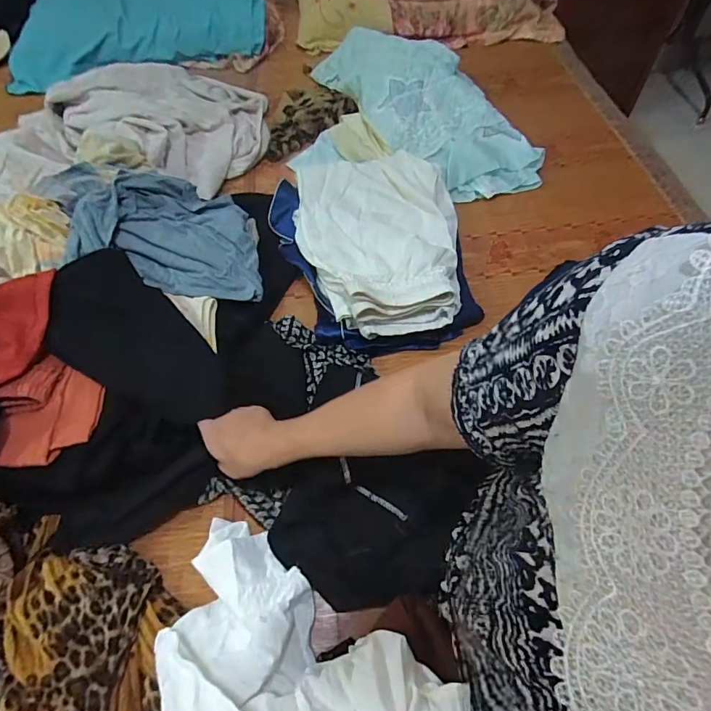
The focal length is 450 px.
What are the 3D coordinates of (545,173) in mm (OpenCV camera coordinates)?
(409, -394, 944)

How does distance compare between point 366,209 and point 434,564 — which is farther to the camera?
point 366,209

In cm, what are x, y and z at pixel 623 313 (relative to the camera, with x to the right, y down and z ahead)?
(12.0, -1.9, 19.6)

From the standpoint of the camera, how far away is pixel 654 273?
191mm

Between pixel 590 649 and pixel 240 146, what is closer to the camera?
pixel 590 649

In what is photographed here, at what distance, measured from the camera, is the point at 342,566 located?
53.0cm

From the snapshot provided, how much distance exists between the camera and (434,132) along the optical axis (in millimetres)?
928

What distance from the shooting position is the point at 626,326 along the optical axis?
0.193 m

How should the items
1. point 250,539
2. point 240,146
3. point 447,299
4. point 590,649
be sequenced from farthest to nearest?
point 240,146 → point 447,299 → point 250,539 → point 590,649

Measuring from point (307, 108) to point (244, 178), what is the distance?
23.0 centimetres

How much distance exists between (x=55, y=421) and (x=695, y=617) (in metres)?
0.656

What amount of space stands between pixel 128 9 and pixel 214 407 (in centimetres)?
112.1

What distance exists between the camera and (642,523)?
18.7 cm

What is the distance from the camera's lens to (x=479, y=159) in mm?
896

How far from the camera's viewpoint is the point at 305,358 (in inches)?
27.40

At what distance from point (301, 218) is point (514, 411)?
0.607m

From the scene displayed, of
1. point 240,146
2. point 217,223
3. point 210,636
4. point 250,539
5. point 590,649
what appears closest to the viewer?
point 590,649

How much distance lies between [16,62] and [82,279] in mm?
893

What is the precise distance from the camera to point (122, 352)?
63.6 centimetres

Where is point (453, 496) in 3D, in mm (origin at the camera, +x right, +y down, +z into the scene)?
(119, 168, 539)

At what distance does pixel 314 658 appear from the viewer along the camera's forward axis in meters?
0.494

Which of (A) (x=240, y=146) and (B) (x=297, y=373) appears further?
(A) (x=240, y=146)

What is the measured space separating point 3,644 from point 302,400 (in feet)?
1.379
